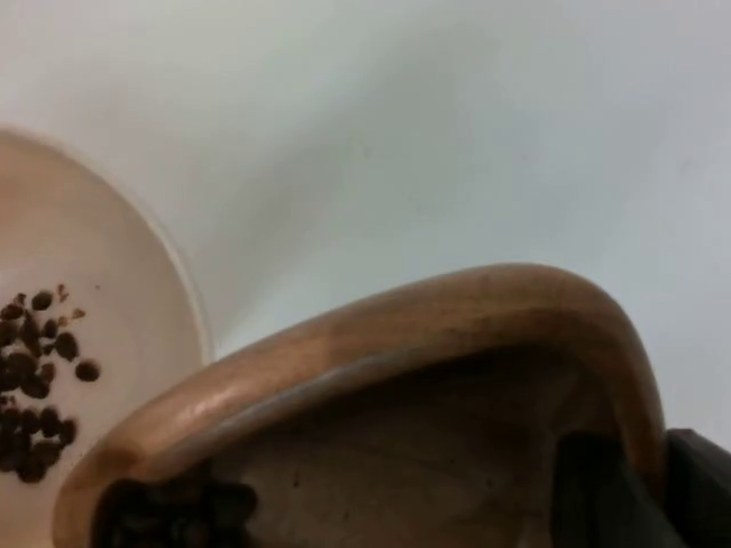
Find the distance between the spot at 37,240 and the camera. 0.329 m
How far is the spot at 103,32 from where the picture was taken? 0.344 m
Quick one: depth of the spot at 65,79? 0.341 m
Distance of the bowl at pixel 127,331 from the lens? 0.334 m
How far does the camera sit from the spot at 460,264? 0.364 m
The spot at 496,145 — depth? 0.370 m
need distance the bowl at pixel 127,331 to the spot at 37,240 0.059 m
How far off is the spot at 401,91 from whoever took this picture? 0.365 m
